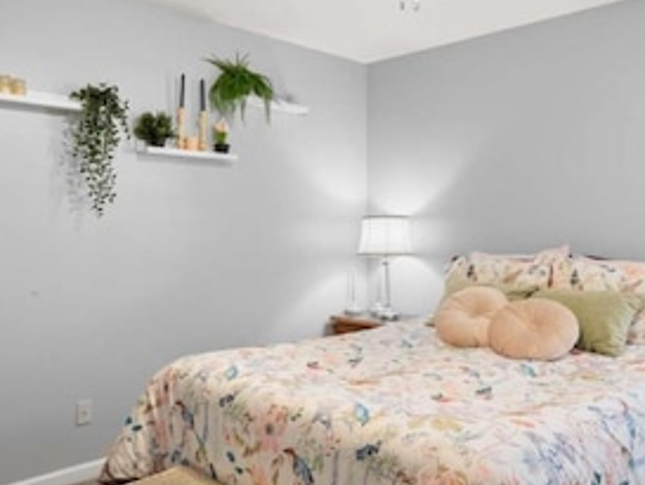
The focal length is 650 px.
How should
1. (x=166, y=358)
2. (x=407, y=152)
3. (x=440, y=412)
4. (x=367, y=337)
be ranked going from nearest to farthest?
(x=440, y=412) < (x=367, y=337) < (x=166, y=358) < (x=407, y=152)

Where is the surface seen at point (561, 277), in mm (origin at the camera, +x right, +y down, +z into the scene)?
(1221, 179, 3235)

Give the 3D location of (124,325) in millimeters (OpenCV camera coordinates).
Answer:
(-1031, 431, 3502)

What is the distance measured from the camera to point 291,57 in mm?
4240

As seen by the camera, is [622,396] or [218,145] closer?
[622,396]

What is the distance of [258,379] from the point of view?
223 cm

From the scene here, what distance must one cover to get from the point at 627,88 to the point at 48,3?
296 centimetres

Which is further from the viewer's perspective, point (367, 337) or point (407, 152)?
point (407, 152)

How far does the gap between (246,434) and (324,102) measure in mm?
2853

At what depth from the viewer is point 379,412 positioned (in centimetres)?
187

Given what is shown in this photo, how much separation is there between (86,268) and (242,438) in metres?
1.66

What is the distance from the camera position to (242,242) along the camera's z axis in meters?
3.98

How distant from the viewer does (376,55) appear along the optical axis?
4509 millimetres

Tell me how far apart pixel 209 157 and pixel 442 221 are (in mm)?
1569

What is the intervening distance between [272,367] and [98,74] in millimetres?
1914

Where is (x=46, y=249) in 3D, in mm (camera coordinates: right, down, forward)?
(-1323, 31, 3235)

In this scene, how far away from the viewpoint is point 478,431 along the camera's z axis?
1702 millimetres

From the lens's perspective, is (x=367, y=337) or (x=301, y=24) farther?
(x=301, y=24)

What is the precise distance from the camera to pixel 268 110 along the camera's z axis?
3963 millimetres

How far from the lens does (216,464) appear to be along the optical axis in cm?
218

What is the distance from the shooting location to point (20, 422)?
3171mm

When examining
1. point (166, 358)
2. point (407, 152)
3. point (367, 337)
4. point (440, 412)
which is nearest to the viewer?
point (440, 412)

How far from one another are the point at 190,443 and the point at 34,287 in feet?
4.45
